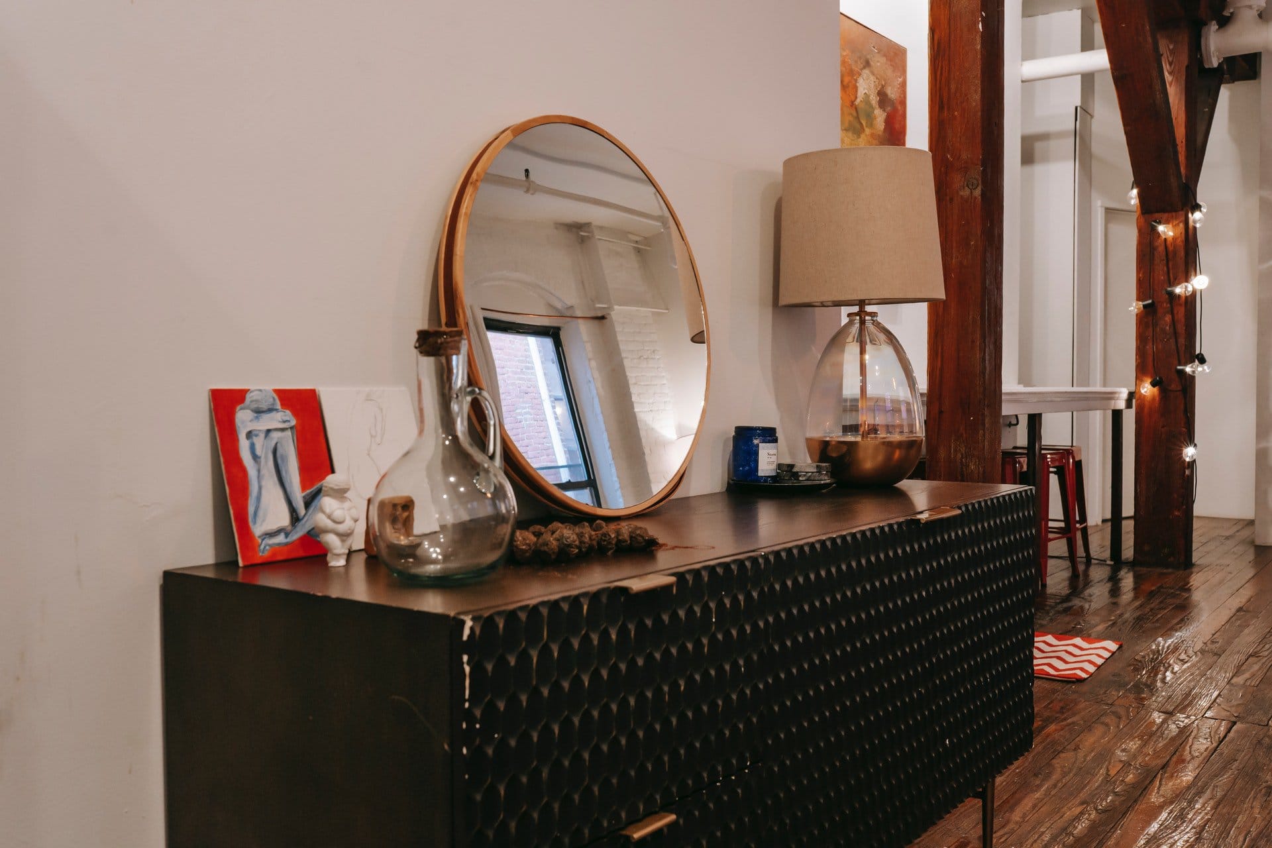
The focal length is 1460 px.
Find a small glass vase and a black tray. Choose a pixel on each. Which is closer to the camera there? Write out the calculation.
Small glass vase: at (444, 479), depth ≈ 177.2 cm
Black tray: at (781, 487), depth ≈ 264.6 cm
Depths: 177.2 < 264.6
Closer to the camera: small glass vase
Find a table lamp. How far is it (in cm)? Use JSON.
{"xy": [861, 267], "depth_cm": 272.1}
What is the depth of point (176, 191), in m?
1.858
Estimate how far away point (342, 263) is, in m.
2.042
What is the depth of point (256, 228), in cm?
193.7
